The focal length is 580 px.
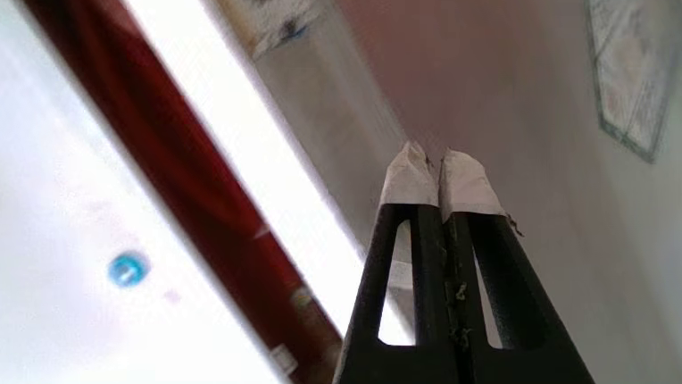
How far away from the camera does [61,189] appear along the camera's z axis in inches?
35.21

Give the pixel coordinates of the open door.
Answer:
[528,90]

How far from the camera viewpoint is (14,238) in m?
0.928

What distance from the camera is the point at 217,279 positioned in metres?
0.679

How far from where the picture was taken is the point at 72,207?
90.4 cm

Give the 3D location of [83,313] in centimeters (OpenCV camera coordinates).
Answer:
(-41.3, 19.6, 96.7)

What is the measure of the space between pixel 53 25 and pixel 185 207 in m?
0.223

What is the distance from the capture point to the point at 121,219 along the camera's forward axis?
905 mm

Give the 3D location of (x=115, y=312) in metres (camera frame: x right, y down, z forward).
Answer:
(-0.361, 0.193, 0.962)

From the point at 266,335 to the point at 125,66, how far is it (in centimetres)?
34.5

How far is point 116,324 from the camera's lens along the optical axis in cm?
97.0

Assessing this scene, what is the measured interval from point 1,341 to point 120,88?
2.019ft

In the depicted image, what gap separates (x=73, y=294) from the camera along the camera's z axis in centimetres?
95.4

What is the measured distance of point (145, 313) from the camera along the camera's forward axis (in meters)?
0.959
